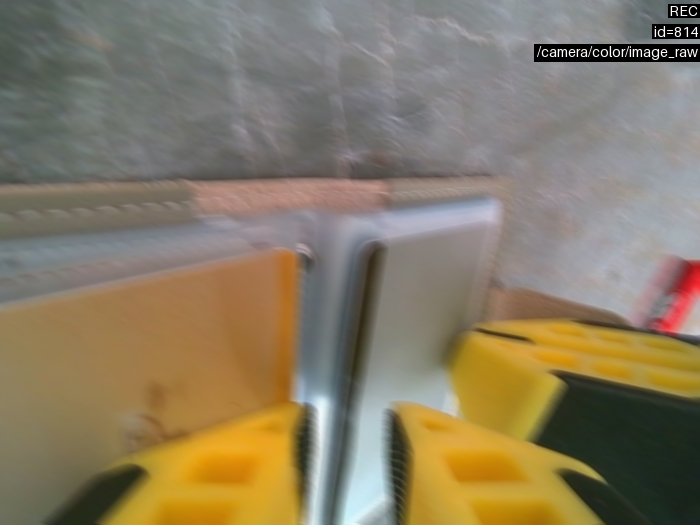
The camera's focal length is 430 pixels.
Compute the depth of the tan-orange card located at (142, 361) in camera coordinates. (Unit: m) 0.06 m
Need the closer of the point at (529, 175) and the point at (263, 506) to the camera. The point at (263, 506)
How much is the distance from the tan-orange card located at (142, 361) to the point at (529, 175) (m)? 0.13 m
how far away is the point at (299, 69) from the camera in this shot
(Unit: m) 0.08 m
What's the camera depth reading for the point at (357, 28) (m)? 0.08 m
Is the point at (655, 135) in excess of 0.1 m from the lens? Yep
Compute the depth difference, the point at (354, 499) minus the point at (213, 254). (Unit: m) 0.05 m
